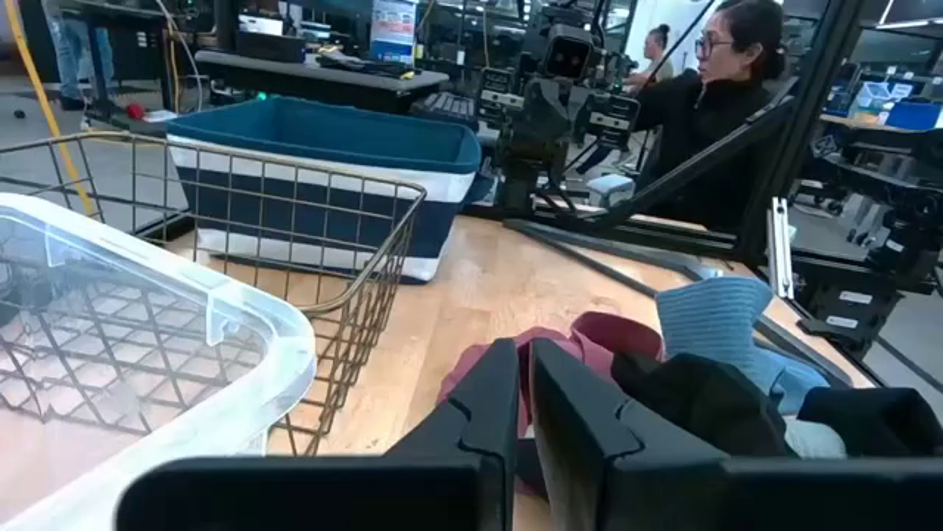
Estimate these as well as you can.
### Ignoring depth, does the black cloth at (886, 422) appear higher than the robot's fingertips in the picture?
no

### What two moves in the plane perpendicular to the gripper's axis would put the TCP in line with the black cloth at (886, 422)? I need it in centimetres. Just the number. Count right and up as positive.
+19.8, -9.9

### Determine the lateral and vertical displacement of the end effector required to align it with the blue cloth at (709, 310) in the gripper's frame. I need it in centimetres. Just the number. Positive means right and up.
+14.8, -8.0

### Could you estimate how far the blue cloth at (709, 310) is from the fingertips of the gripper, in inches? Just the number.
10.2

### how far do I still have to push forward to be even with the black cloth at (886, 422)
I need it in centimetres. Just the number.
10.3

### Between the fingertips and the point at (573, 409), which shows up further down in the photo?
the point at (573, 409)

